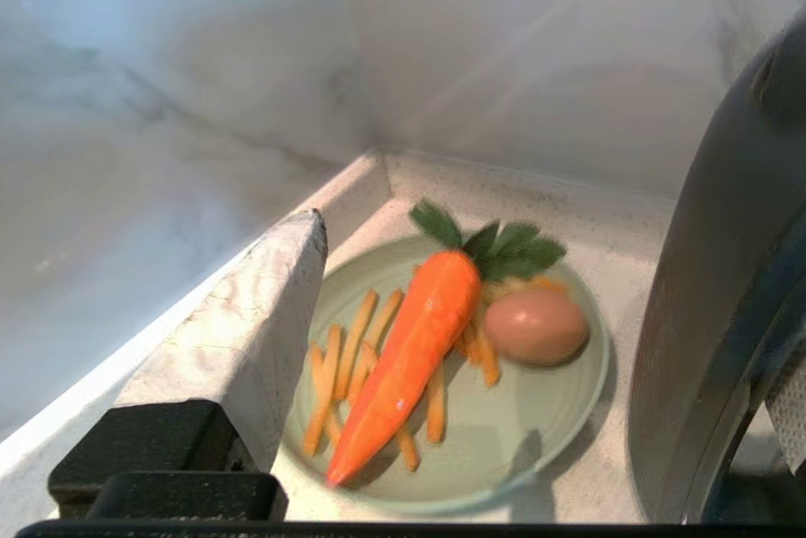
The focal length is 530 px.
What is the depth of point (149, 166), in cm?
30.1
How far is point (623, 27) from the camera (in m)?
0.297
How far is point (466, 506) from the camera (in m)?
0.251
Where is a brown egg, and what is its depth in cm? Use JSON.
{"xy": [535, 324], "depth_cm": 30.0}
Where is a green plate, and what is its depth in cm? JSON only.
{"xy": [517, 419], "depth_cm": 29.4}
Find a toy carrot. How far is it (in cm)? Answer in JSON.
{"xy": [514, 252], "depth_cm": 35.2}
